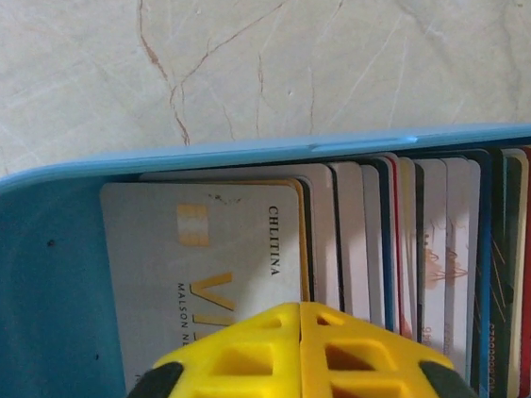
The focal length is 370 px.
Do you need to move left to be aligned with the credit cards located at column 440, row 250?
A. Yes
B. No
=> B
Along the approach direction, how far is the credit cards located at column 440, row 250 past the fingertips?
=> 0.016 m
